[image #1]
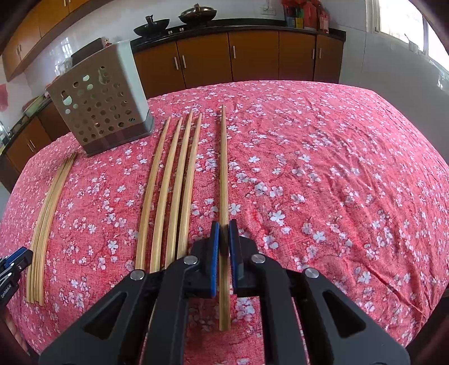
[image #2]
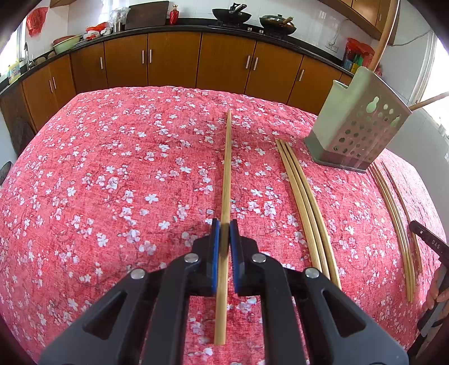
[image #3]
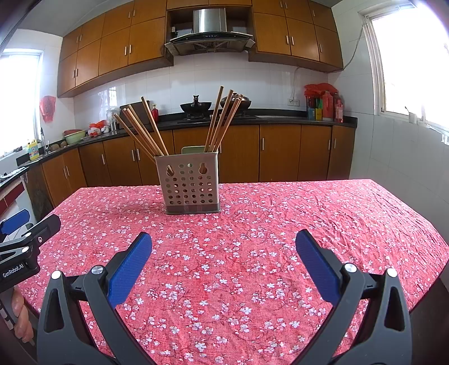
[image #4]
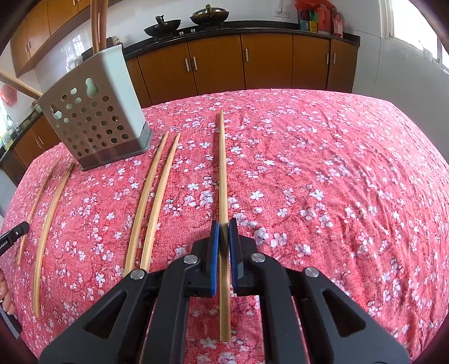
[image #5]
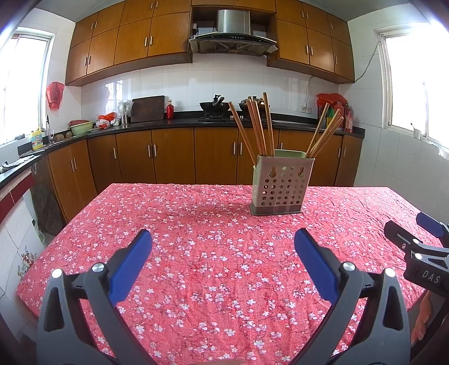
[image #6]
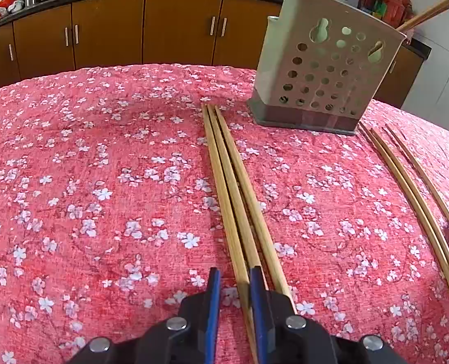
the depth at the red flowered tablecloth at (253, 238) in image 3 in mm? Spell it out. Three hundred six millimetres
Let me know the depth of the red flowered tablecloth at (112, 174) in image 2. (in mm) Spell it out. One hundred forty-one millimetres
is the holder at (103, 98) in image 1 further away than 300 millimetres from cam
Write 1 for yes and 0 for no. 0
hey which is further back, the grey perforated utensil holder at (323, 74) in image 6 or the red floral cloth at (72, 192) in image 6 The grey perforated utensil holder
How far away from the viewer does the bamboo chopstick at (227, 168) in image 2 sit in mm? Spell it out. One hundred sixty-five millimetres
